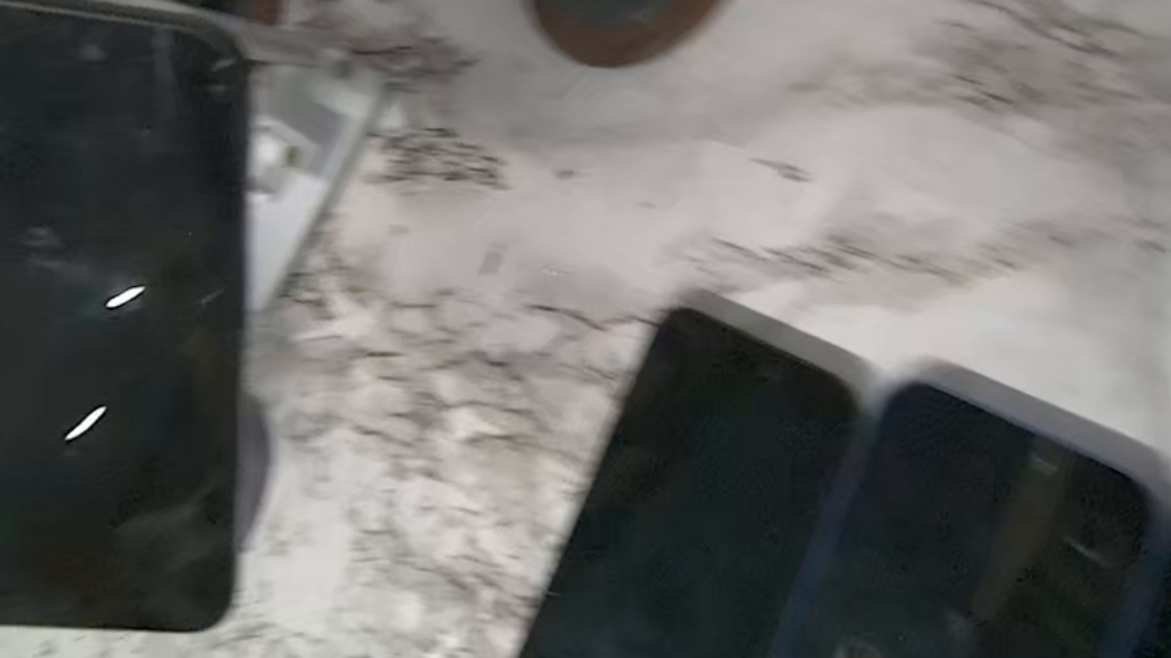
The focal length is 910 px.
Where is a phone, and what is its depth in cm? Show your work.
Position in the image: (734, 430)
Edge pixels: (562, 554), (772, 638)
Size in the image = sqrt((772 - 562)^2 + (638 - 554)^2) = 226 px
Physical size ≈ 6.7 cm
Depth = focal length * physical size / size in the image = 910 * 6.7 / 226 = 27.0 cm
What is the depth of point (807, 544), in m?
0.25
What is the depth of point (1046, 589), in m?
0.22
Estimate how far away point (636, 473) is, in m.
0.28
